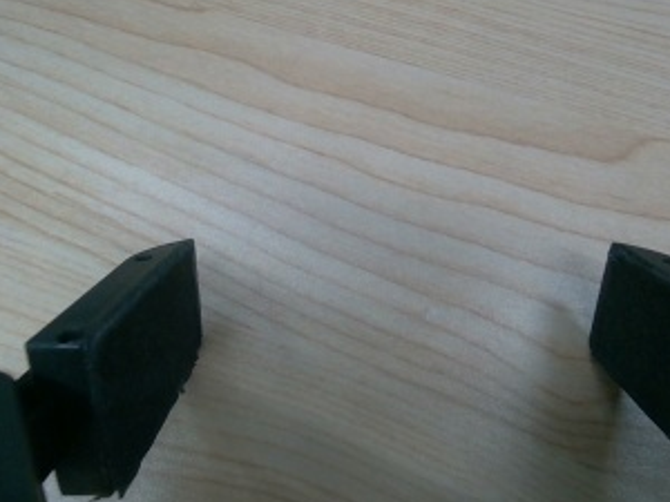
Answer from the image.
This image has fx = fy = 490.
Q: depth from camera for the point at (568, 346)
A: 0.099 m
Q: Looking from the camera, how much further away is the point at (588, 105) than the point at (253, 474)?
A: 0.038 m
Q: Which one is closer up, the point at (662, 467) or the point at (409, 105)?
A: the point at (662, 467)
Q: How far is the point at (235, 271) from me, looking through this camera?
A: 0.110 m
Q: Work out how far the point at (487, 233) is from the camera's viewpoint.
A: 0.112 m
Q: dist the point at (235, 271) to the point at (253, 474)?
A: 0.042 m
